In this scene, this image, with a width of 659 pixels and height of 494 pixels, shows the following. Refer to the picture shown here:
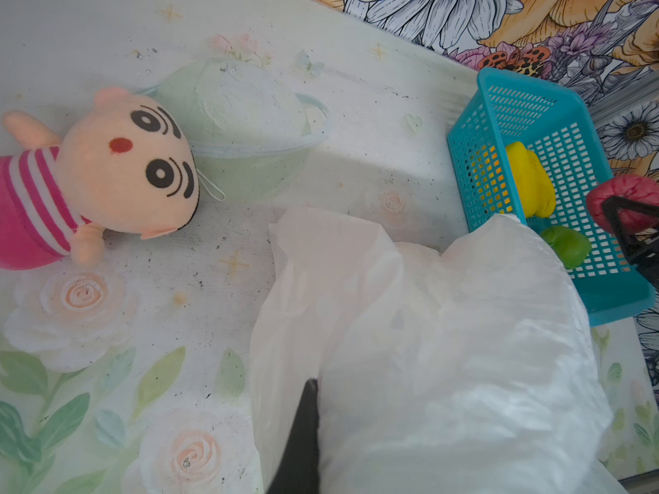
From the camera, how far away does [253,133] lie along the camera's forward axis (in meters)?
0.36

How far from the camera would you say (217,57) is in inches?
14.19

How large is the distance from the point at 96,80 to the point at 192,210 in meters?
0.20

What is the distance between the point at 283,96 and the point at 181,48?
5.40 inches

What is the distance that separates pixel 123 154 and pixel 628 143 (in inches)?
39.36

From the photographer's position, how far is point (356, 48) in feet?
1.53

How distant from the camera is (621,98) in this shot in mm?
657

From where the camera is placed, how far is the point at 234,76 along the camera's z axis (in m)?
0.36

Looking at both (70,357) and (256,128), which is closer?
(70,357)

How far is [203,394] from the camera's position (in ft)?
0.89

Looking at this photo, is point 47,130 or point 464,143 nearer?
point 47,130

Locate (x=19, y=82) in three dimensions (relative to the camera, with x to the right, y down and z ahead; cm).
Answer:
(-31.9, -15.9, 27.1)

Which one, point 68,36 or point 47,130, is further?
point 68,36

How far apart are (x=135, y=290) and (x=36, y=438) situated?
0.13m

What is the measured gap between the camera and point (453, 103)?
530mm

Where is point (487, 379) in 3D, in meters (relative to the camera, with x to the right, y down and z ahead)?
(0.046, 0.036, 0.083)

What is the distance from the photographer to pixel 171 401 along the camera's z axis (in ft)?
0.85
